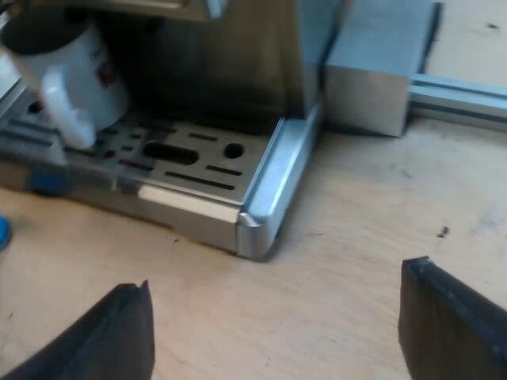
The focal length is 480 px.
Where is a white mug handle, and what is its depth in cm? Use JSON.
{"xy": [73, 122], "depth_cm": 39.2}
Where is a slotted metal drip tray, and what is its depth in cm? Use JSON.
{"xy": [200, 160], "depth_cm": 42.9}
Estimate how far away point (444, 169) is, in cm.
46.5
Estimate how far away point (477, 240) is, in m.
0.417
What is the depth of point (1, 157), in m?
0.463
